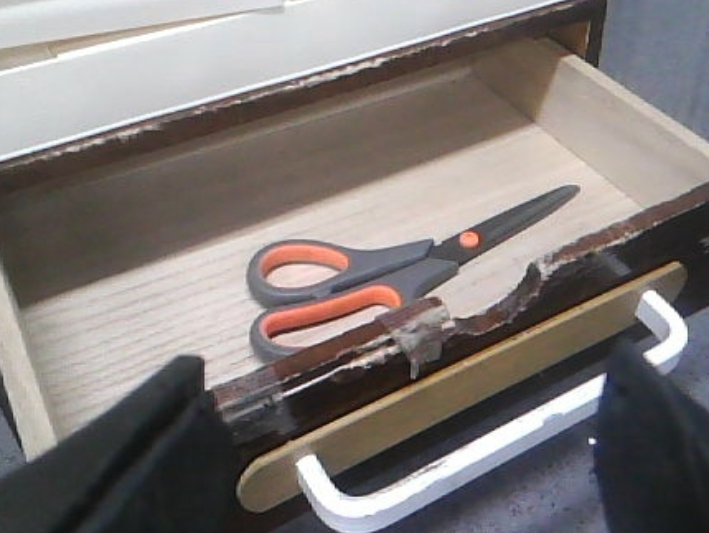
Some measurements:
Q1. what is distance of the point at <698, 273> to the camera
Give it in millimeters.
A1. approximately 344 millimeters

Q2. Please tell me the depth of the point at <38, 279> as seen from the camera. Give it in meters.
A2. approximately 0.401 meters

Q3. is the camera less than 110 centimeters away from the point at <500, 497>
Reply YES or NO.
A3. YES

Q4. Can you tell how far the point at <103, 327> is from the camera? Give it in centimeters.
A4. approximately 37.6 centimeters

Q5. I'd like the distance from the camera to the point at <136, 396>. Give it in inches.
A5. approximately 3.8 inches

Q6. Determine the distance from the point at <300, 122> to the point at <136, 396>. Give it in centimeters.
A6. approximately 40.3 centimeters

